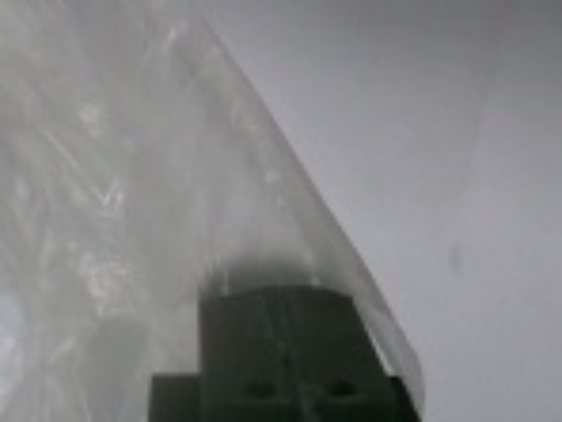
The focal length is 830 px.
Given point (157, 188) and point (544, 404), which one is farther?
point (544, 404)

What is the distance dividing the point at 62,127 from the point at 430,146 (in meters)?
0.08

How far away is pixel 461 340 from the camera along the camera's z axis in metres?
0.15

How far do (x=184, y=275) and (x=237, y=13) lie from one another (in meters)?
0.09

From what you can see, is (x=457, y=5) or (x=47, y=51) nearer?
(x=47, y=51)

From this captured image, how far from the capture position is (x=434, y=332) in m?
0.15

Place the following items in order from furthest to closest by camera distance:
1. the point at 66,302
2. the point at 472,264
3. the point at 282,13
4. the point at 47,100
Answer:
the point at 282,13 → the point at 472,264 → the point at 47,100 → the point at 66,302

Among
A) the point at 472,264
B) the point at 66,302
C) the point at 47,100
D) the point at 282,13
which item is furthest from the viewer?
the point at 282,13

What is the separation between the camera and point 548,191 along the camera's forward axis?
0.18 meters

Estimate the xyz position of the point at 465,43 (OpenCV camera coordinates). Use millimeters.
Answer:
(42, -38, 200)

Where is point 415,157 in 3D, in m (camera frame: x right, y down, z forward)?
(0.027, -0.011, 0.175)

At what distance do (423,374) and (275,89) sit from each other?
69mm

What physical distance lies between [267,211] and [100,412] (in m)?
0.04

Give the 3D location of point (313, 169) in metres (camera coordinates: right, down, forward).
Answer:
(0.006, -0.008, 0.167)

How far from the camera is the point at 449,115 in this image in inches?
7.26

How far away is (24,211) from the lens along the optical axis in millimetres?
132

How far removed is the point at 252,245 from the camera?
115 millimetres

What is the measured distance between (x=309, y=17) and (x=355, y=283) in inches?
3.83

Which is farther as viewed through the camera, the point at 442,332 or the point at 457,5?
the point at 457,5

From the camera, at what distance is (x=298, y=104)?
17.7 centimetres

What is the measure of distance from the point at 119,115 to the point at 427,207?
0.07 meters

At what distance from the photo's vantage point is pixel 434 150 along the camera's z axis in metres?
0.18

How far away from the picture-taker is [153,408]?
84mm
